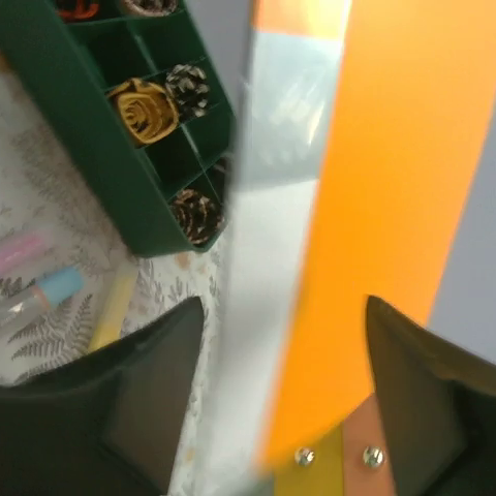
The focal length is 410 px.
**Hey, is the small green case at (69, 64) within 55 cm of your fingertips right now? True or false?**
true

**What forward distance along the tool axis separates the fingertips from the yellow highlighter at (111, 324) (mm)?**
114

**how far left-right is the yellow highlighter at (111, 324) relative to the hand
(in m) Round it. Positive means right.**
-0.17

